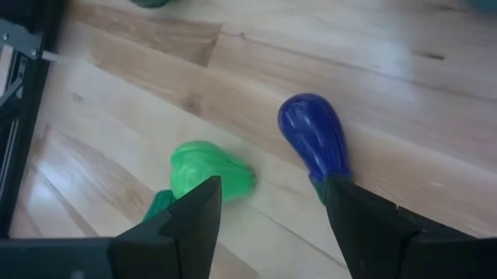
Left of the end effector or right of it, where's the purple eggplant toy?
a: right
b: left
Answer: a
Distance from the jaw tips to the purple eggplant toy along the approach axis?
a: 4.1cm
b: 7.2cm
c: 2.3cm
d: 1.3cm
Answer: a
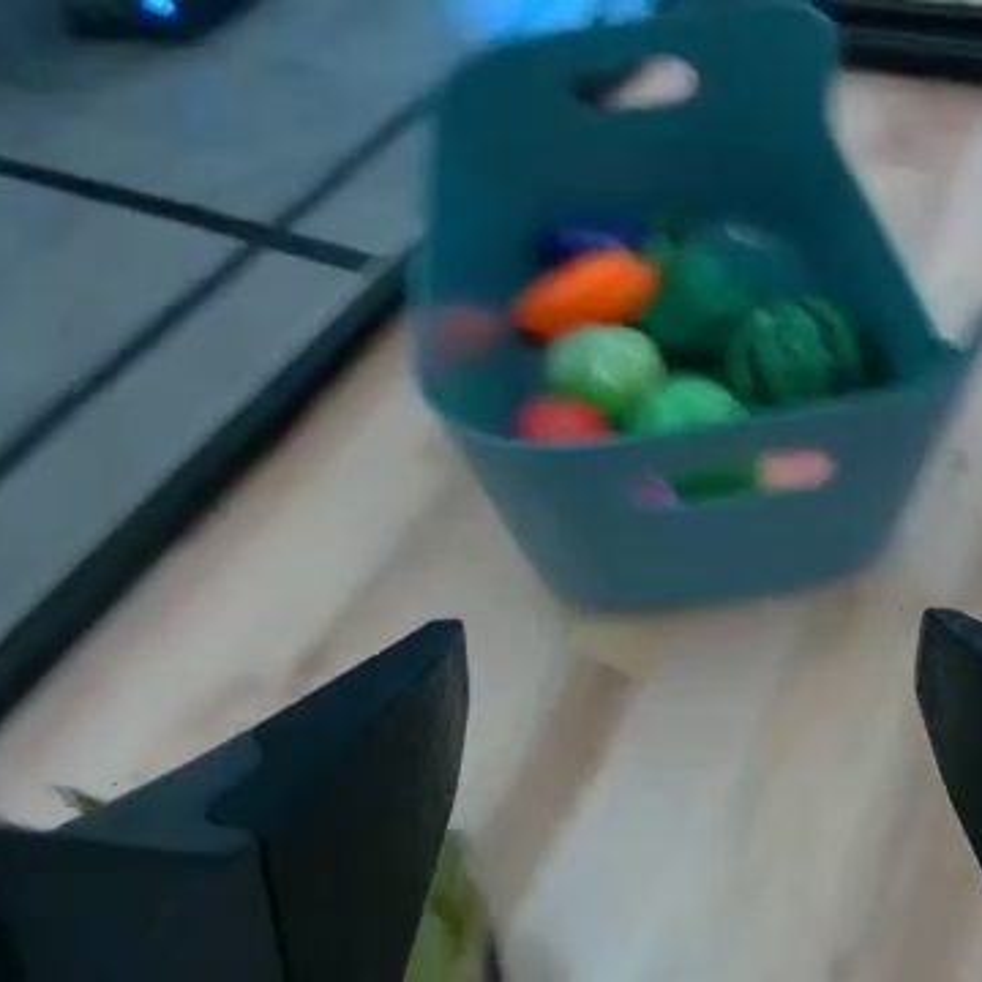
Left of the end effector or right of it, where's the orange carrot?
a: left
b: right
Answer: a
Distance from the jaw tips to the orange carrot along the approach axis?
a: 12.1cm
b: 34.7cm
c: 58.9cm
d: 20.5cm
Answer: b
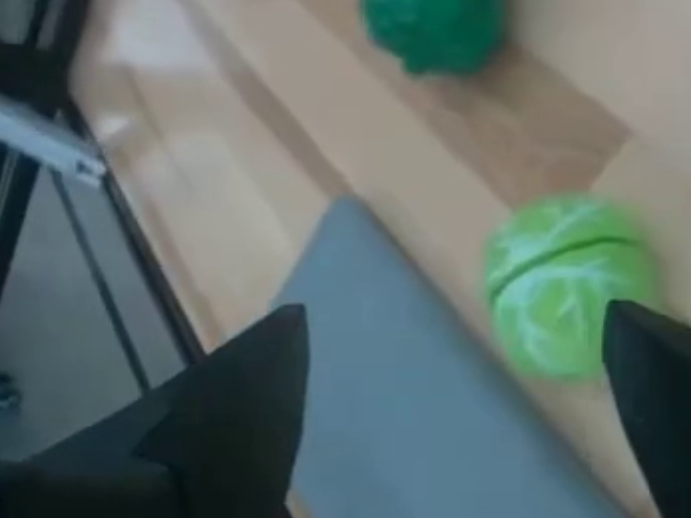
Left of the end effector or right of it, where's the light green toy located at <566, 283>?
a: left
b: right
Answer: b
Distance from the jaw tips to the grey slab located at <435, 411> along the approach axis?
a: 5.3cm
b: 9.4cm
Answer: b
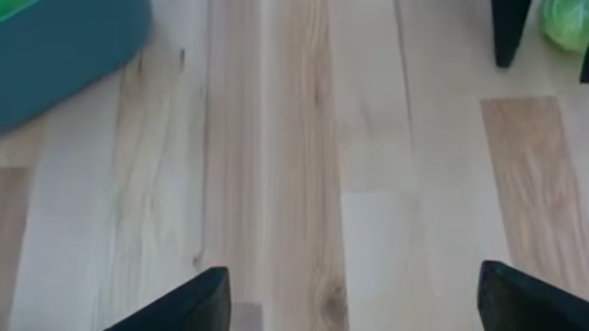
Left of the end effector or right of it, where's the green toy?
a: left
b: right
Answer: b
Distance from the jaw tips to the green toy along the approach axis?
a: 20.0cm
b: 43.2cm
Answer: a
